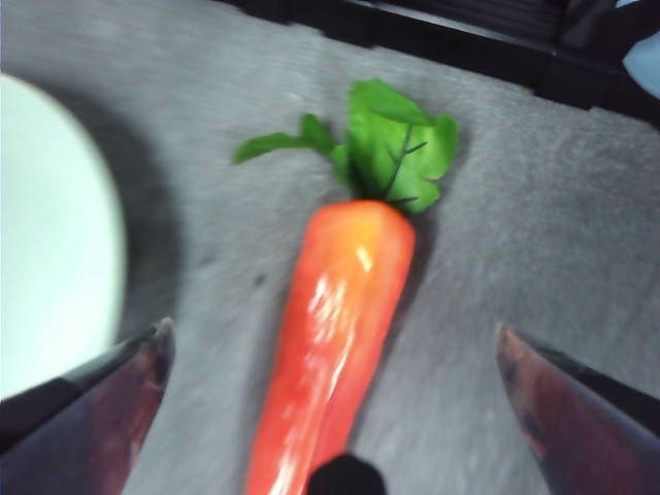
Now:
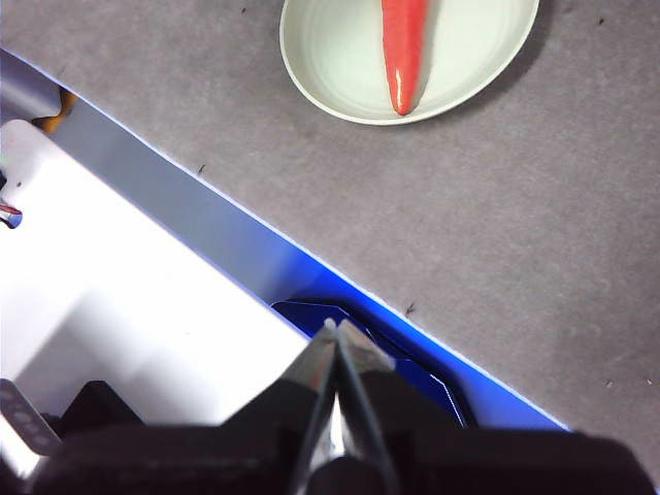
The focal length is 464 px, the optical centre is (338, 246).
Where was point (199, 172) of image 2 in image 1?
out of view
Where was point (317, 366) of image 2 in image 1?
on the gripper
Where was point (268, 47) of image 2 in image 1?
out of view
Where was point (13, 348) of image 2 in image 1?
out of view
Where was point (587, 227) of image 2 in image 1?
out of view
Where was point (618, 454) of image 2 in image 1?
on the gripper
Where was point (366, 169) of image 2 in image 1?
out of view
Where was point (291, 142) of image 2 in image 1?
out of view
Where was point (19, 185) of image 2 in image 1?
out of view
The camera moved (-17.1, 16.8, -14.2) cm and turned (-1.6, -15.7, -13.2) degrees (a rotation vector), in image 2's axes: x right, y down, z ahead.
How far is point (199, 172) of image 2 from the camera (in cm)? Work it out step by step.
Same point in image 1: out of view, so can't triangulate
Depth ≈ 40.6 cm
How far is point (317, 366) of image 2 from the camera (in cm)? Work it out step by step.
Same point in image 1: it moves with the camera, so can't triangulate
Depth ≈ 10.2 cm
